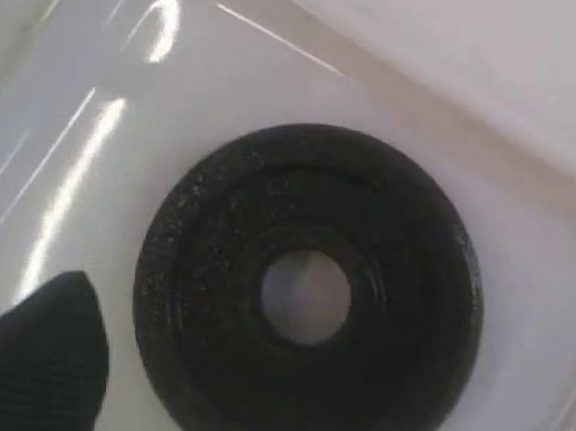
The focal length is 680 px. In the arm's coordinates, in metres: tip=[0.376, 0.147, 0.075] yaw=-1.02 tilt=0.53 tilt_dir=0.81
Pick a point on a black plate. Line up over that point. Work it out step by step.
Black plate: pixel (405, 335)
Spot straight below the gripper: (362, 322)
Offset right in the image ≈ 0.011 m
Offset up in the image ≈ -0.002 m
Image right, in the arm's axes = (cos(yaw), sin(yaw)) = (cos(-1.02), sin(-1.02)) = (0.523, -0.852)
Image up, in the arm's axes = (-sin(yaw), cos(yaw)) = (0.852, 0.523)
Move = offset right × image right + offset up × image up = 0.011 × (0.523, -0.852) + (-0.002) × (0.852, 0.523) = (0.004, -0.010) m
New position = tip + move = (0.376, 0.147) + (0.004, -0.010) = (0.380, 0.137) m
Length of the move = √(0.004² + (-0.010)²) = 0.011 m
Lined up to begin with (within 0.02 m)? 0.011 < 0.02, so yes
